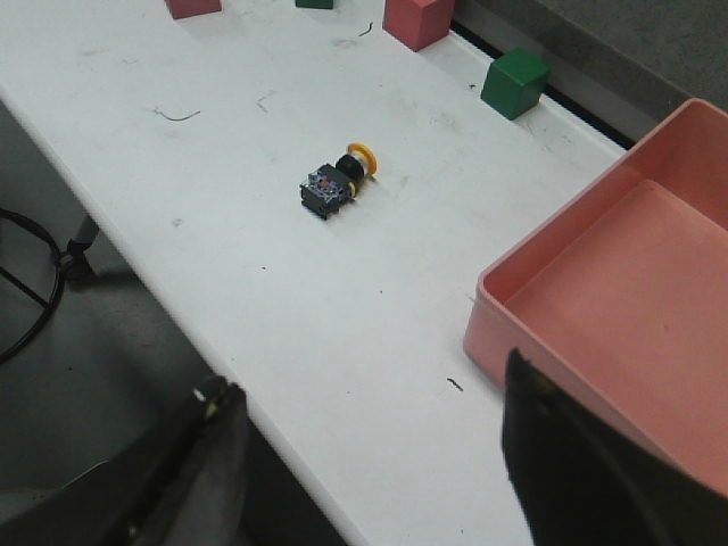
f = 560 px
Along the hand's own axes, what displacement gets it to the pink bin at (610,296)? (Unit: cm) right 21.4 cm / down 13.3 cm / forward 35.7 cm
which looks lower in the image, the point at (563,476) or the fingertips the point at (563,476)
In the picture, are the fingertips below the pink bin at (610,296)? yes
